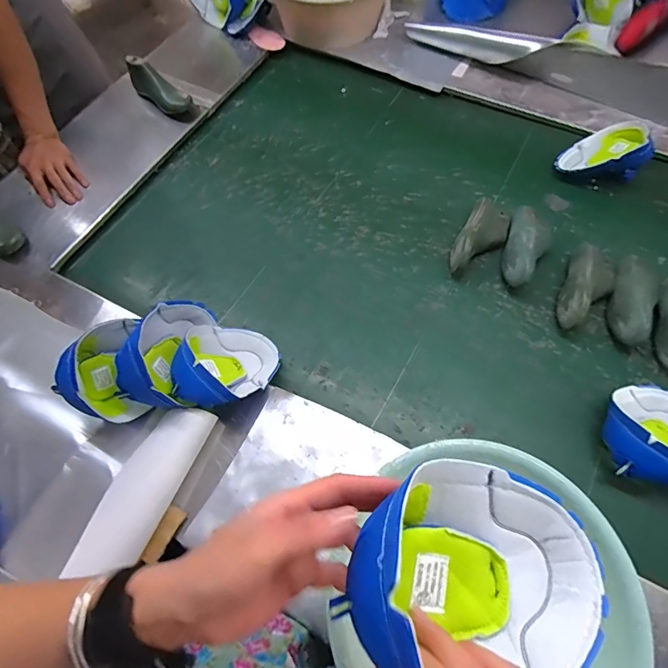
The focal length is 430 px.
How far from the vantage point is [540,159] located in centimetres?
87.4

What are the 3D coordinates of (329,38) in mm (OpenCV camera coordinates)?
(-11, -694, 1013)

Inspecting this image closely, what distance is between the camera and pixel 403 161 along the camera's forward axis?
895 mm

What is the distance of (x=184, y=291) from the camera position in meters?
0.743

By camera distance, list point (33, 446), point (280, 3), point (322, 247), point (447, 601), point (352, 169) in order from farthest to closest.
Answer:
point (280, 3), point (352, 169), point (322, 247), point (33, 446), point (447, 601)

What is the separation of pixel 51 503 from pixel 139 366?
0.219 metres

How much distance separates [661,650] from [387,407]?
0.434 meters

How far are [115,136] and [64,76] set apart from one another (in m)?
0.302

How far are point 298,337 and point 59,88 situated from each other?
88.3 cm

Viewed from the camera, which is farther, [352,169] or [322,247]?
[352,169]

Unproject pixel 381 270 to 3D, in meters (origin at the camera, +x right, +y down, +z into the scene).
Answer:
(0.086, -0.114, 0.773)

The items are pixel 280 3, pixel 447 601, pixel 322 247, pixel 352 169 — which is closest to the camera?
pixel 447 601

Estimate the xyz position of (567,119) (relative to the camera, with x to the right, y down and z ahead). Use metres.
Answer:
(0.494, -0.453, 0.911)

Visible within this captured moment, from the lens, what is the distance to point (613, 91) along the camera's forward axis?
884 mm

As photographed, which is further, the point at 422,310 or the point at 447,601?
the point at 422,310

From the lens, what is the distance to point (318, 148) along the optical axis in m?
0.919

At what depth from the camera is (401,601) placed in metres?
0.274

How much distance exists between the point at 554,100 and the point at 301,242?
0.645 metres

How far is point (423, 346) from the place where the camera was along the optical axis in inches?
27.79

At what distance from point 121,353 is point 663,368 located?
82.0 cm

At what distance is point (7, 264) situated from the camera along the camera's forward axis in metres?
0.734

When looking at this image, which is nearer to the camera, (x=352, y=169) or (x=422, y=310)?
(x=422, y=310)

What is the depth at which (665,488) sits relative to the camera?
60.9 cm
